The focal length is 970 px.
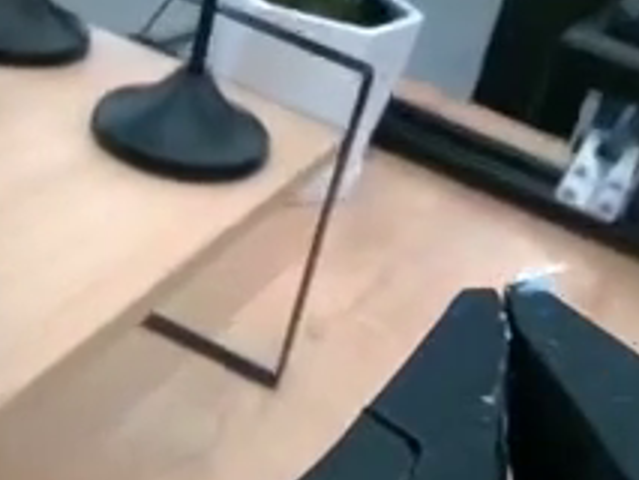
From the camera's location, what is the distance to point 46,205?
0.33 metres

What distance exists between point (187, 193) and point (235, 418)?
16.4cm

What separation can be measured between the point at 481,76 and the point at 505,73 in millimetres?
31

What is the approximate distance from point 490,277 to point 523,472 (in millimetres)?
581

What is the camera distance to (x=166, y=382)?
49.4 centimetres

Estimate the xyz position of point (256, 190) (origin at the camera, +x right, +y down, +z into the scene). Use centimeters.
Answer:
(-2.3, -1.9, 37.0)

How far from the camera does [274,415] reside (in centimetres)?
49.4

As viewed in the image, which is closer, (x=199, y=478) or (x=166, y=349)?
(x=199, y=478)

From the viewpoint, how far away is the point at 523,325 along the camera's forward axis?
93 mm

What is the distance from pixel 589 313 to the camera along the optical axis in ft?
2.16

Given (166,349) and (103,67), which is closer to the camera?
(103,67)

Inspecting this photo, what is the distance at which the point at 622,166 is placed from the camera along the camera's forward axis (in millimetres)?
840

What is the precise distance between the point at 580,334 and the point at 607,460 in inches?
0.93

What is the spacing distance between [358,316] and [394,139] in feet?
0.85

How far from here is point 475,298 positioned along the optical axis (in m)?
0.10

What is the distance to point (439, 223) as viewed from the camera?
28.19 inches

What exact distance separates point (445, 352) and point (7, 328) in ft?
0.68

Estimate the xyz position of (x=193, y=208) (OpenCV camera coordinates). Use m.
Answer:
(-0.044, -0.012, 0.348)

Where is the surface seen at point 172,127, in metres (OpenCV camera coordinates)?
(-0.054, -0.043, 0.366)

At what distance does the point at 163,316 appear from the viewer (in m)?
0.54
